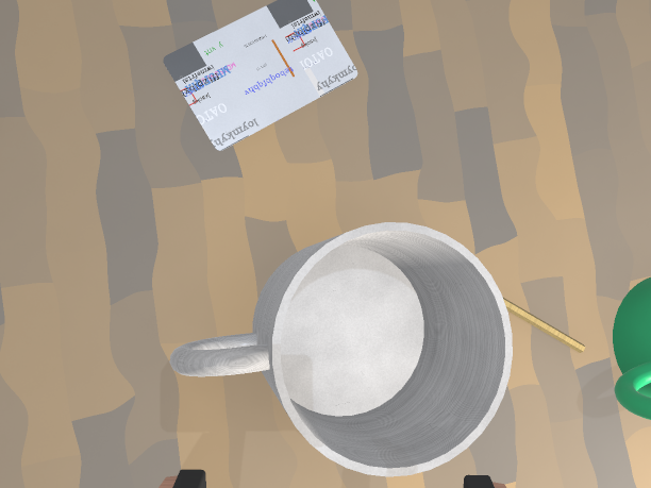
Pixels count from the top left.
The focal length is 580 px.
Give the depth of the spot at pixel column 156, row 325 relative to the camera.
=> Somewhere near 27.6 centimetres.
What's the depth of the spot at pixel column 213, row 261 in this frame?
=> It's about 28.4 centimetres away.
depth of the hex key seen at column 544, row 326
=> The hex key seen at column 544, row 326 sits about 31.2 centimetres away.
At what distance from the camera does the spot at pixel column 537, row 283 appear?
=> Somewhere near 31.8 centimetres.
